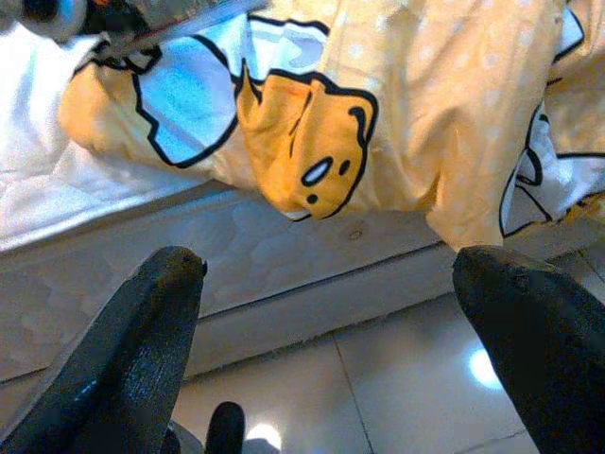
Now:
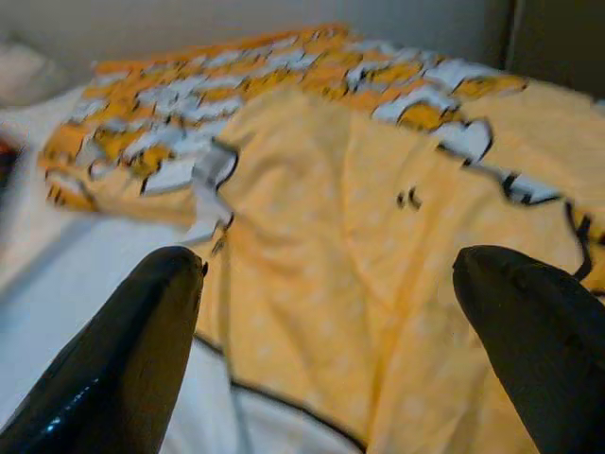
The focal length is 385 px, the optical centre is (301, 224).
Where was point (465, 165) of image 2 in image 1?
out of view
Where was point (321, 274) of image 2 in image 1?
out of view
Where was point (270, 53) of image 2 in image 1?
out of view
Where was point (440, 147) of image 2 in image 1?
out of view
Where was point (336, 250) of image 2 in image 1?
out of view
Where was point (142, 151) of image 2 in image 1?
out of view
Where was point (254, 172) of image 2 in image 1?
out of view
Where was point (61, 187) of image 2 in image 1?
out of view
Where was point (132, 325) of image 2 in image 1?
on the gripper
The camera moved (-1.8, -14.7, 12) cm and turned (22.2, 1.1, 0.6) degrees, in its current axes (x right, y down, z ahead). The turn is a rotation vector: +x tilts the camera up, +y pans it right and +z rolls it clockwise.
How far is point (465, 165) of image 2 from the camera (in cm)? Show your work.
In image 1: out of view, so can't triangulate
Depth by eye ≈ 31.1 cm
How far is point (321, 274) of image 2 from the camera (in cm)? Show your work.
In image 1: out of view, so can't triangulate
Depth by eye ≈ 28.7 cm
